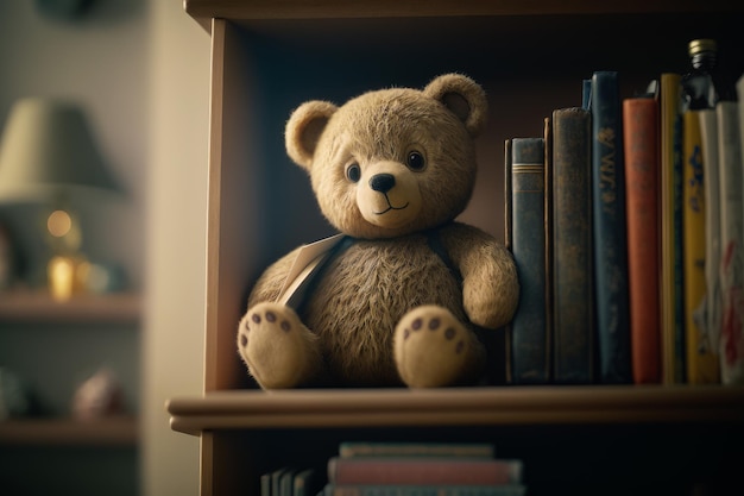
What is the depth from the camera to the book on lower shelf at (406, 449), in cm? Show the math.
Opposite edges: (338, 449), (494, 451)
Physical size across the view ~ 15.2 cm
Apparent size = sqrt((494 - 338)**2 + (451 - 449)**2) = 156 px
Focal length ~ 740 px
Distance from the camera = focal length * physical size / apparent size = 740 * 15.2 / 156 = 72.1 cm
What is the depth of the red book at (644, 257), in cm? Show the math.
Opposite edges: (639, 97), (648, 383)
Physical size across the view ~ 28.1 cm
Apparent size = sqrt((648 - 639)**2 + (383 - 97)**2) = 286 px
Distance from the camera = focal length * physical size / apparent size = 740 * 28.1 / 286 = 72.7 cm
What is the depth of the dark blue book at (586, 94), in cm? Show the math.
Opposite edges: (586, 79), (586, 110)
Physical size across the view ~ 3.5 cm
Apparent size = 110 - 79 = 31 px
Distance from the camera = focal length * physical size / apparent size = 740 * 3.5 / 31 = 83.5 cm
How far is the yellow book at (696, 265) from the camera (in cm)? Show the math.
Opposite edges: (699, 112), (701, 383)
Physical size across the view ~ 25.9 cm
Apparent size = sqrt((701 - 699)**2 + (383 - 112)**2) = 271 px
Distance from the camera = focal length * physical size / apparent size = 740 * 25.9 / 271 = 70.7 cm
